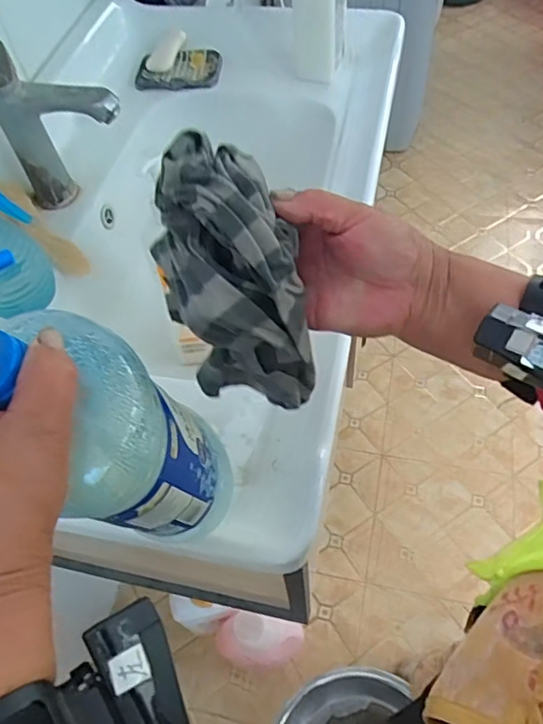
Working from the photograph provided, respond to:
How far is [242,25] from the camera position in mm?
843

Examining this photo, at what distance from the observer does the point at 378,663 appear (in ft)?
3.649

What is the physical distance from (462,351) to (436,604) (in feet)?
3.252

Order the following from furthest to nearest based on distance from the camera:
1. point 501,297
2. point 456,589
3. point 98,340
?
point 456,589, point 501,297, point 98,340

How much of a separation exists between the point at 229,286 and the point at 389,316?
101 mm

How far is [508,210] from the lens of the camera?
1.901 metres

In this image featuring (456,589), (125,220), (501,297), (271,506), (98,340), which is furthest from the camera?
(456,589)

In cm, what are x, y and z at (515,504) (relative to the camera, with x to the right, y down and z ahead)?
(56.1, 32.7, 128.4)

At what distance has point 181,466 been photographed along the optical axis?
0.330m

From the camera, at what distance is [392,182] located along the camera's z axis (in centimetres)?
193.2

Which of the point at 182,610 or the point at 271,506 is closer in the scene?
the point at 271,506

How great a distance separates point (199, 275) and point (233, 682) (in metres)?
1.055

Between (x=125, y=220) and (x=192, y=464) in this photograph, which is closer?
(x=192, y=464)

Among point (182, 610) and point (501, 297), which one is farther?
point (182, 610)

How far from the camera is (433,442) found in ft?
4.504

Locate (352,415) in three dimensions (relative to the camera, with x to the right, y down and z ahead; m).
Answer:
(0.207, 0.138, 1.430)

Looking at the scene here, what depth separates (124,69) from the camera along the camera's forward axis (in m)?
0.819

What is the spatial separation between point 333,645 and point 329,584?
0.392ft

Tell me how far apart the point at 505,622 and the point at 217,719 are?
104.6 centimetres

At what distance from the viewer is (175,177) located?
0.325 metres

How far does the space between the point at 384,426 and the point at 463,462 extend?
205 millimetres

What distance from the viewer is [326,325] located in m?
0.368

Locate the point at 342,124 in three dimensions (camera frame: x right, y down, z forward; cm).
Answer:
(9.9, -33.4, 78.4)
